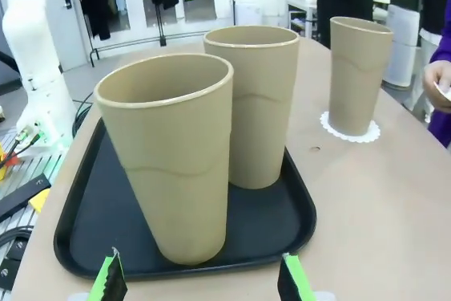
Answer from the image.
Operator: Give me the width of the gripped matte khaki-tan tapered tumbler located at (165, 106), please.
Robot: Looks like 2.8 inches.
